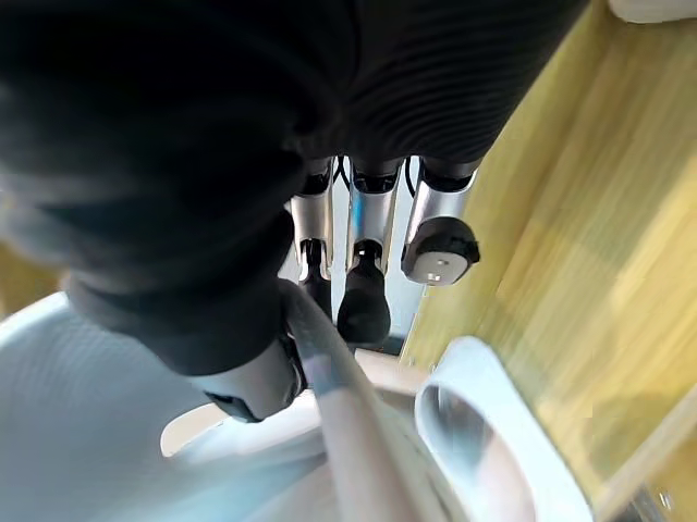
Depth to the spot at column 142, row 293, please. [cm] 5.2 centimeters
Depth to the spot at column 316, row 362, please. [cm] 7.1 centimeters
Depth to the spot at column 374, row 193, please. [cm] 11.1 centimeters
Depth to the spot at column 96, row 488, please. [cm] 12.5 centimeters
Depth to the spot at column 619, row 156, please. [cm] 20.8 centimeters
